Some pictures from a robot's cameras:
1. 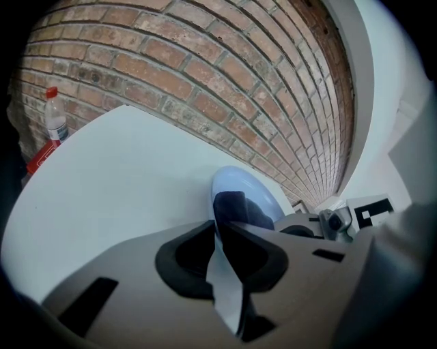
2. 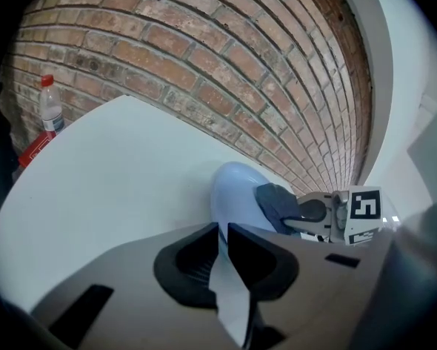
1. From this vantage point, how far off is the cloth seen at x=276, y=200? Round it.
About 23 cm from the camera.
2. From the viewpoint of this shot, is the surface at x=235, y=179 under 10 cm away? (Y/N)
N.
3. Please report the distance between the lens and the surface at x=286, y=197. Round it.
Roughly 22 cm from the viewpoint.
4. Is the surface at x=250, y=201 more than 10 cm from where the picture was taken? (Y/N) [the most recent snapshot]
Y.
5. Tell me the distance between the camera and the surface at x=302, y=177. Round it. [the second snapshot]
Roughly 60 cm.
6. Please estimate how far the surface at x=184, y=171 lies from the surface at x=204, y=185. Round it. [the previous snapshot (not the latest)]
Just about 5 cm.
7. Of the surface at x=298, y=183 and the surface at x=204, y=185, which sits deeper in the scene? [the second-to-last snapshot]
It would be the surface at x=298, y=183.
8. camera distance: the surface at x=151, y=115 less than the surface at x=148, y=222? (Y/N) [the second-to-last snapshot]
N.
